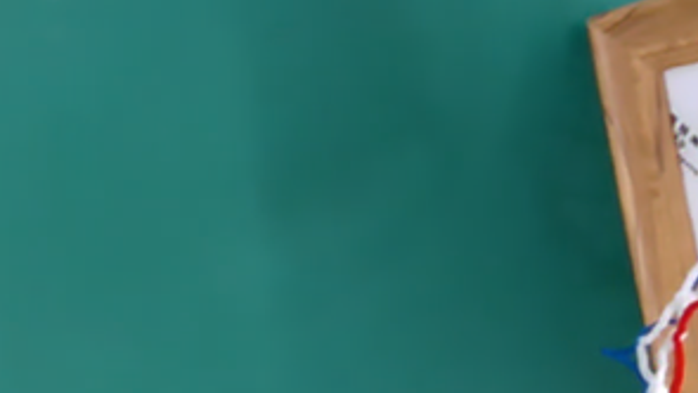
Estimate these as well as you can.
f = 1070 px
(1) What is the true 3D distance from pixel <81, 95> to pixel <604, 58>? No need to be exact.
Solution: The direct distance between pixel <81, 95> and pixel <604, 58> works out to 23 centimetres.
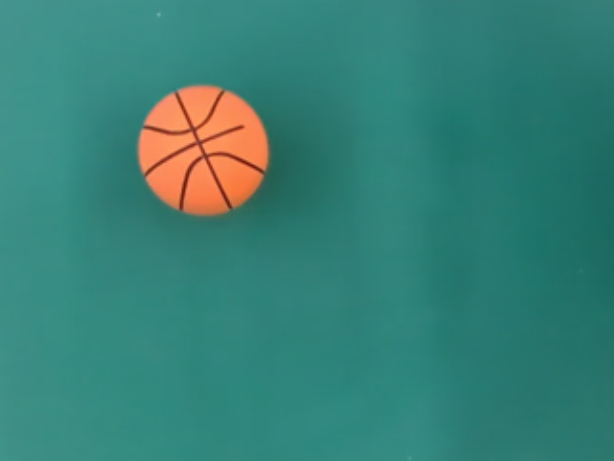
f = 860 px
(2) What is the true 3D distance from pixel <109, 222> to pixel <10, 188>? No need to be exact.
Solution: The direct distance between pixel <109, 222> and pixel <10, 188> works out to 5 centimetres.
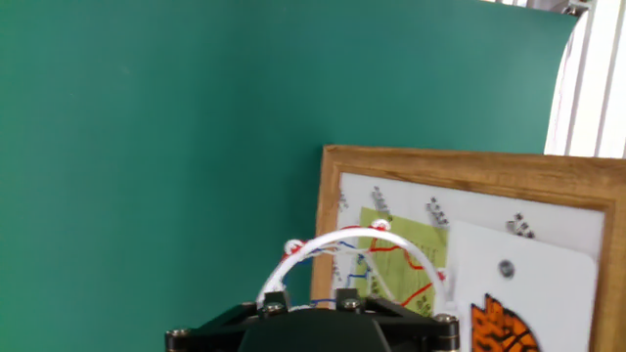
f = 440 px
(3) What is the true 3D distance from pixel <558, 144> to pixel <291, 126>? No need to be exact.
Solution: The direct distance between pixel <558, 144> and pixel <291, 126> works out to 33 centimetres.
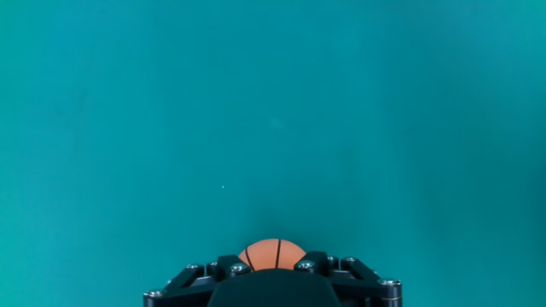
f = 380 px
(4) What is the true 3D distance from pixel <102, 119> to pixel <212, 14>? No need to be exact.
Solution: The direct distance between pixel <102, 119> and pixel <212, 14> works out to 12 centimetres.
